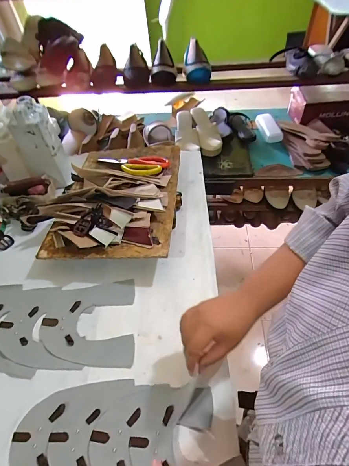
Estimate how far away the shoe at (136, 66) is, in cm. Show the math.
Edge pixels: (135, 43), (135, 88)
True size across the view ≈ 13.9 cm
Apparent size = 88 - 43 = 45 px
Focal length ≈ 270 px
Depth = focal length × true size / apparent size = 270 × 13.9 / 45 = 83.4 cm
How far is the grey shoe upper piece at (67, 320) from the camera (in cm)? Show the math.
Edge pixels: (39, 336), (133, 336)
True size across the view ≈ 16.6 cm
Apparent size = 133 - 39 = 94 px
Depth = focal length × true size / apparent size = 270 × 16.6 / 94 = 47.7 cm
